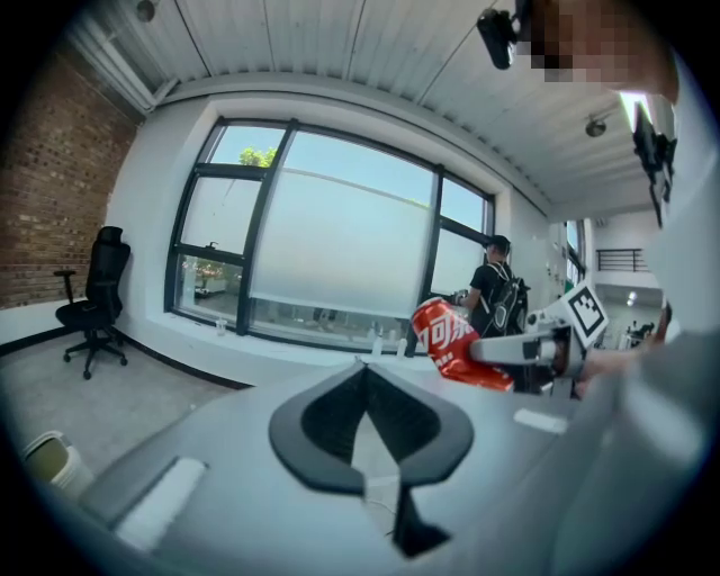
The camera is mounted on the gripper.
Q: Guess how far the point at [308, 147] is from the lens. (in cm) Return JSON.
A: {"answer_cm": 137}
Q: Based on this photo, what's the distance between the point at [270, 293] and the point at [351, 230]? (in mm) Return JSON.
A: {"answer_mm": 895}
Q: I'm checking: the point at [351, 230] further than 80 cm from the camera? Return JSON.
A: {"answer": true}
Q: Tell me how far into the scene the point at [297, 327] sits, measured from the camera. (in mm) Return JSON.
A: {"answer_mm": 1416}
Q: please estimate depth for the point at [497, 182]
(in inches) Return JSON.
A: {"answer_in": 58}
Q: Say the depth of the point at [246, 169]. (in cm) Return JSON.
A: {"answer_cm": 119}
